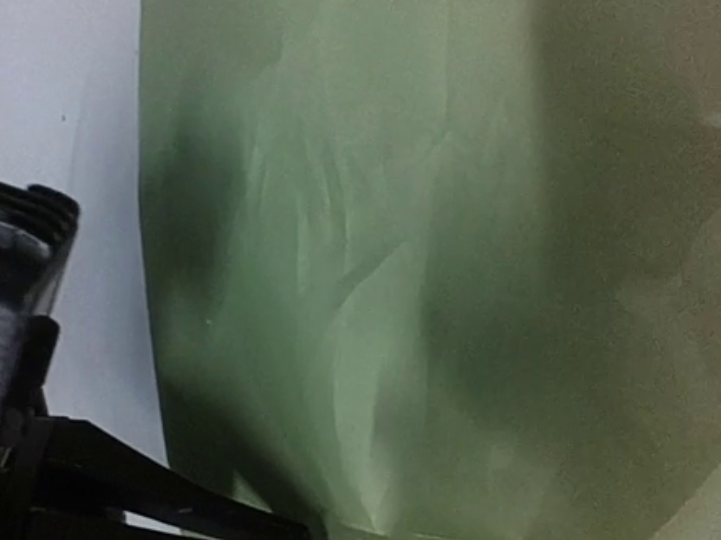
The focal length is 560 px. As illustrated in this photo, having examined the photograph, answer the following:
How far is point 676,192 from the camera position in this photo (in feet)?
0.379

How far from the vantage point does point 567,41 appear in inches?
5.01

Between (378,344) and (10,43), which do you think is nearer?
(378,344)

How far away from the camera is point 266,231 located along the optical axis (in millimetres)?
178

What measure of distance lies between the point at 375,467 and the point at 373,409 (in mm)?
17

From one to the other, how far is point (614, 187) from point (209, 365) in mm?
139

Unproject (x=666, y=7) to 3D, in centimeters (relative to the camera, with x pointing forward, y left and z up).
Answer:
(11.5, -7.7, 6.5)

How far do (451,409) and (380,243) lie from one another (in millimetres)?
50

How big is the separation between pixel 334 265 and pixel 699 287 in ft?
0.327

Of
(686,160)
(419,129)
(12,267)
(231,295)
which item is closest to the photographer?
(12,267)

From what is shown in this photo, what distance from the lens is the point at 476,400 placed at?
0.454 feet

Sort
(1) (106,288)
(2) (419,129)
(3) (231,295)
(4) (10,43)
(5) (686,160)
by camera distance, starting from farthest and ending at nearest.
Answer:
(4) (10,43) > (1) (106,288) > (3) (231,295) > (2) (419,129) > (5) (686,160)

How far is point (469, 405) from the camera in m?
0.139

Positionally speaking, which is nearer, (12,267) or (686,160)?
(12,267)

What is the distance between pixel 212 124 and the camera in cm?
19.4

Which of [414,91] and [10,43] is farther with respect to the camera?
[10,43]

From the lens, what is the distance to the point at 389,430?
0.151 m

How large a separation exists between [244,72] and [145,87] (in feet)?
0.197

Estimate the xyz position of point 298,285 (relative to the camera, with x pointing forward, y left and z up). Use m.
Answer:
(0.171, 0.019, -0.005)

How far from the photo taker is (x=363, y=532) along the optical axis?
15.4cm

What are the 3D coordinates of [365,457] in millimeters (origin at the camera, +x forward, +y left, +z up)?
(155, -2, -54)

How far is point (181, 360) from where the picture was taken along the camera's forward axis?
19.3cm

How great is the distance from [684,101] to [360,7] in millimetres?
99
